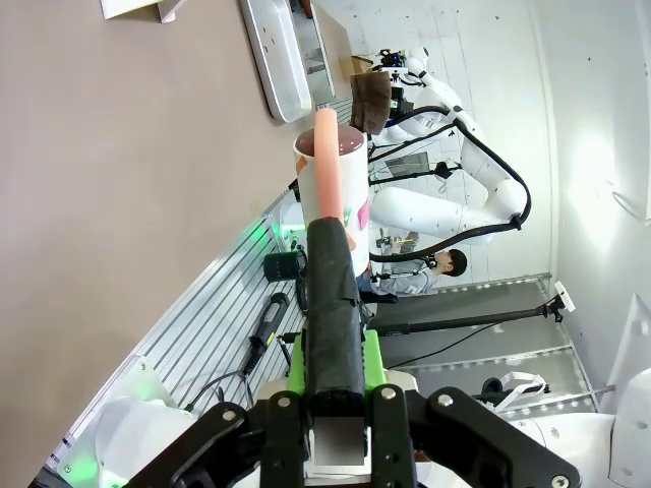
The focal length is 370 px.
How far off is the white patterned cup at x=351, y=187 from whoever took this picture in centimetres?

20.0 cm

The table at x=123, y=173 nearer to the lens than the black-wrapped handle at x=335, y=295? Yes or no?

no

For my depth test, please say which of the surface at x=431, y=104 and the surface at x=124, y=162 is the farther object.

the surface at x=431, y=104

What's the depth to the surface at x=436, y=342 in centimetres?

377.0 cm

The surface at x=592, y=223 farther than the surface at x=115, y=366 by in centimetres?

239.1 cm

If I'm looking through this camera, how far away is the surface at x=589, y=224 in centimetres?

275.7 cm

